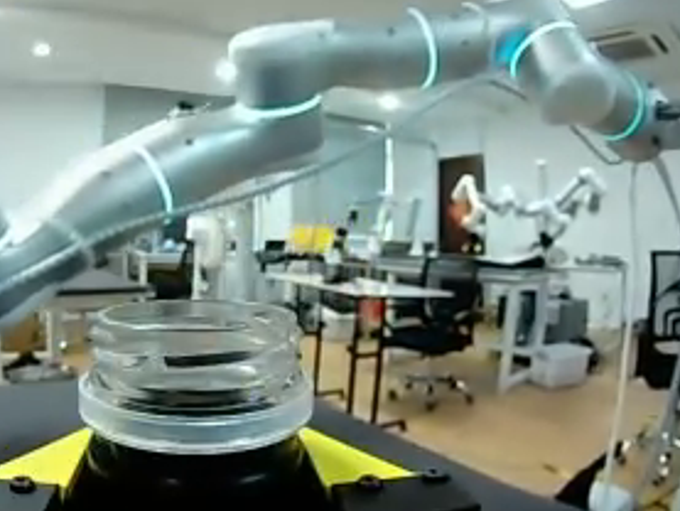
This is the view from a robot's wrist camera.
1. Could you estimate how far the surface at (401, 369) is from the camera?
About 374.3 cm from the camera.
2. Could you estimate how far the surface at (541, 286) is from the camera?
About 383.4 cm from the camera.
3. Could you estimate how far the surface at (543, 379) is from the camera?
About 357.3 cm from the camera.
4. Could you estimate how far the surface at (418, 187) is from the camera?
About 509.0 cm from the camera.
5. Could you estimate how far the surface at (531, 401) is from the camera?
About 322.1 cm from the camera.
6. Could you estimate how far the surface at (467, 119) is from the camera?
About 543.4 cm from the camera.
